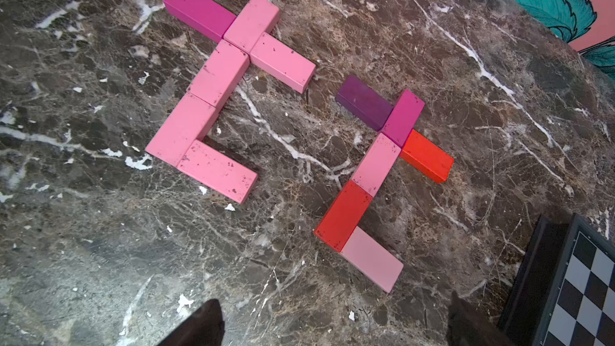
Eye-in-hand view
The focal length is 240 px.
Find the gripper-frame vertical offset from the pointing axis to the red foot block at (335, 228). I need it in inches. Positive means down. 2.2
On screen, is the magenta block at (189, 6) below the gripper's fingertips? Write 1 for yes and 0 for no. 0
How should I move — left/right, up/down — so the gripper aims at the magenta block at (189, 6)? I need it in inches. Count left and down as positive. [5.6, -4.8]
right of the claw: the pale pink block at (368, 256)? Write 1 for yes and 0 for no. 1
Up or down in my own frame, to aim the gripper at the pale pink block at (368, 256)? down
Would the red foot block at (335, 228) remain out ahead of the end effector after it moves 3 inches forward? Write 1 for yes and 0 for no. 1
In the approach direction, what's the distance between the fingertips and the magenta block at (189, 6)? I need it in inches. 8.2
